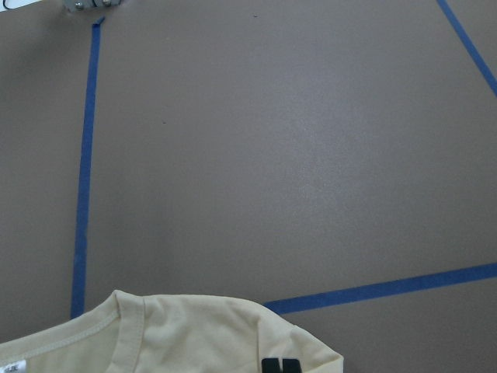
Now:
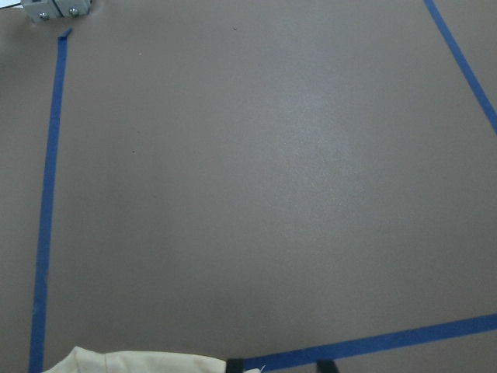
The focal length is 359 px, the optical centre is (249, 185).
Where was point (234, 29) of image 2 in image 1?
[255, 16]
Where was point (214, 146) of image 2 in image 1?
[239, 117]
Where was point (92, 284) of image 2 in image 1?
[128, 237]
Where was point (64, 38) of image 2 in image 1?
[98, 25]
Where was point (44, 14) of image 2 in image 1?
[80, 4]
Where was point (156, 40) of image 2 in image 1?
[183, 26]
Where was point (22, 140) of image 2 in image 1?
[60, 113]
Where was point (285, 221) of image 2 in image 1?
[306, 182]
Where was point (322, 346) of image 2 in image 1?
[344, 291]
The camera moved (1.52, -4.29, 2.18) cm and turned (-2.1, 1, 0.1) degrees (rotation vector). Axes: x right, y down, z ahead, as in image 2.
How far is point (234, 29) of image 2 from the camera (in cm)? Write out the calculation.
Same point in image 1: (255, 16)
Lens distortion: small
Without the rotation = (255, 16) rotated by (2.1, -1, -0.1) degrees = (248, 0)
Disparity in y = 0 − 29 = -29 px
Pixels from centre = 0 − 185 = -185 px
Depth = (focal length × move down − pixels from centre × move ahead) ÷ disparity = (359 × (-4.29) − (-185) × 2.18) ÷ (-29) = (-1540.11 − (-403.3)) ÷ (-29) = -1136.81 ÷ (-29) = 39.2 cm
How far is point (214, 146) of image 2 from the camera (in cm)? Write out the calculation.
Same point in image 1: (239, 117)
Lens distortion: small
Without the rotation = (239, 117) rotated by (2.1, -1, -0.1) degrees = (232, 103)
Disparity in y = 103 − 146 = -43 px
Pixels from centre = 103 − 185 = -82 px
Depth = (focal length × move down − pixels from centre × move ahead) ÷ disparity = (359 × (-4.29) − (-82) × 2.18) ÷ (-43) = (-1540.11 − (-178.76)) ÷ (-43) = -1361.35 ÷ (-43) = 31.7 cm
